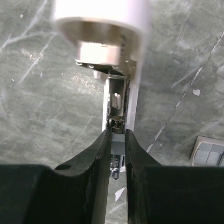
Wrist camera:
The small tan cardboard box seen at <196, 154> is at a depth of 17.2 centimeters.
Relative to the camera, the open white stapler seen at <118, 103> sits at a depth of 13.8 centimeters.
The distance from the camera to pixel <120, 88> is 13.4 centimeters.
